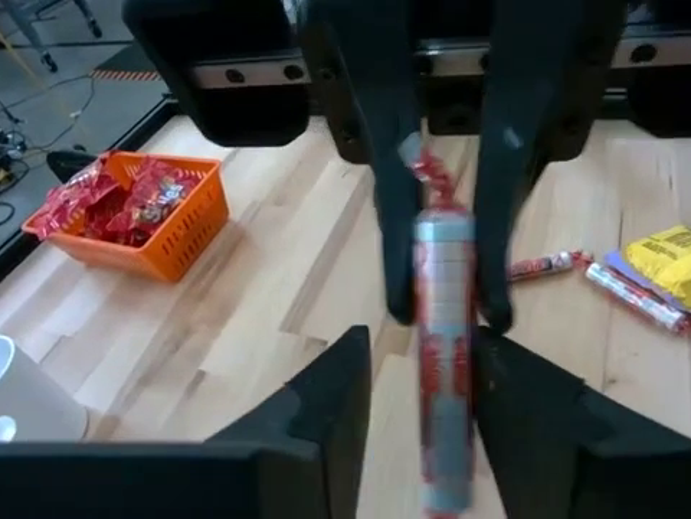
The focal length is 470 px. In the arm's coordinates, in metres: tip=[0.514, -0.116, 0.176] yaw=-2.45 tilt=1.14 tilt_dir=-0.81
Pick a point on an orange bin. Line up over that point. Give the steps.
Orange bin: at (161, 260)
Where the gripper would land: (421, 345)
Gap right in the image ≈ -0.210 m
Gap up in the image ≈ 0.205 m
Image right, in the arm's axes = (cos(yaw), sin(yaw)) = (cos(-2.45), sin(-2.45)) = (-0.770, -0.638)
Image up, in the arm's axes = (-sin(yaw), cos(yaw)) = (0.638, -0.770)
Move = gap right · image right + gap up · image up = -0.210 · (-0.770, -0.638) + 0.205 · (0.638, -0.770) = (0.292, -0.024) m
Goal = tip + move = (0.514, -0.116) + (0.292, -0.024) = (0.806, -0.140) m
Length of the move = √(0.292² + (-0.024)²) = 0.293 m
Lined up before moving (within 0.02 m)? 0.293 ≥ 0.02, so no
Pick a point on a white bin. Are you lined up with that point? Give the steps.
White bin: at (2, 395)
Where the gripper would land: (421, 345)
Gap right in the image ≈ -0.241 m
Gap up in the image ≈ 0.067 m, ignoring height (the point only appears below the landing spot because of the viewpoint)
Image right, in the arm's axes = (cos(yaw), sin(yaw)) = (cos(-2.45), sin(-2.45)) = (-0.770, -0.638)
Image up, in the arm's axes = (-sin(yaw), cos(yaw)) = (0.638, -0.770)
Move = gap right · image right + gap up · image up = -0.241 · (-0.770, -0.638) + 0.067 · (0.638, -0.770) = (0.228, 0.102) m
Goal = tip + move = (0.514, -0.116) + (0.228, 0.102) = (0.742, -0.014) m
Length of the move = √(0.228² + 0.102²) = 0.250 m
Lined up (within 0.02 m)? 0.250 ≥ 0.02, so no
